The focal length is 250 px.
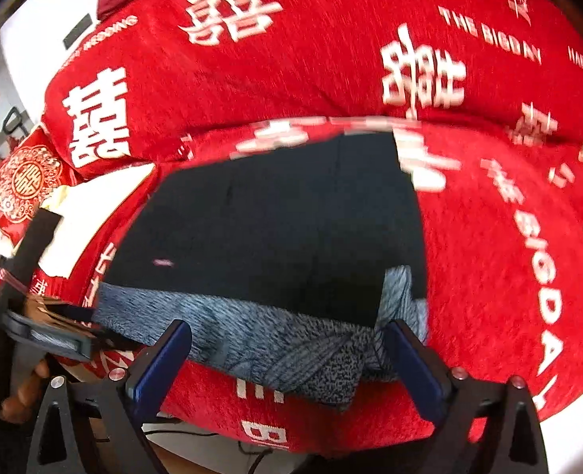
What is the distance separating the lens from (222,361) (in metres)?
0.124

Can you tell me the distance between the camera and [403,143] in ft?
1.096

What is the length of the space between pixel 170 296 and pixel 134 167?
0.568 meters

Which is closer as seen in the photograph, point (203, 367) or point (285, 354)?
point (285, 354)

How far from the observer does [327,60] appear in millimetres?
379

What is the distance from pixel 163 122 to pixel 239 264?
1.853 feet

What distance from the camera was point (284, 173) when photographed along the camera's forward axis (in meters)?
0.193

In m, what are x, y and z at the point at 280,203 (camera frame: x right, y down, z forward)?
(-0.008, -0.024, 0.177)

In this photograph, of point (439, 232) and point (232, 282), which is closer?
point (232, 282)

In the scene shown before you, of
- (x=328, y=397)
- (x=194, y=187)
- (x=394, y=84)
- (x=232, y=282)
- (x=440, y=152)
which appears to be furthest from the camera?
(x=394, y=84)

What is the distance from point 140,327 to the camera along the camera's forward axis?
0.458 feet

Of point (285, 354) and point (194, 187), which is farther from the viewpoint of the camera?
point (194, 187)

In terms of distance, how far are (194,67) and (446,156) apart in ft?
1.766

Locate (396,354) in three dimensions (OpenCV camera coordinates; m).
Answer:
(0.047, 0.051, 0.091)

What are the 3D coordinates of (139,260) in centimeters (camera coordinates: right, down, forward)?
(-12.7, 1.8, 17.7)

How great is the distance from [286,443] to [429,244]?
0.725ft

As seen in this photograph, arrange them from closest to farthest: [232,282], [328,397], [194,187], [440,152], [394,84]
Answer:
[328,397] → [232,282] → [194,187] → [440,152] → [394,84]

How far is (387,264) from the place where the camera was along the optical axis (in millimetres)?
132

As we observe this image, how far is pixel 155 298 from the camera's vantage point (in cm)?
14.8

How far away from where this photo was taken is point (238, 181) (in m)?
0.207

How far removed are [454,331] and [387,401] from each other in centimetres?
7.1

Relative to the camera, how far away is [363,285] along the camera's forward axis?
0.418 feet

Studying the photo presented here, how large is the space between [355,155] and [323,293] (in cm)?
11.0
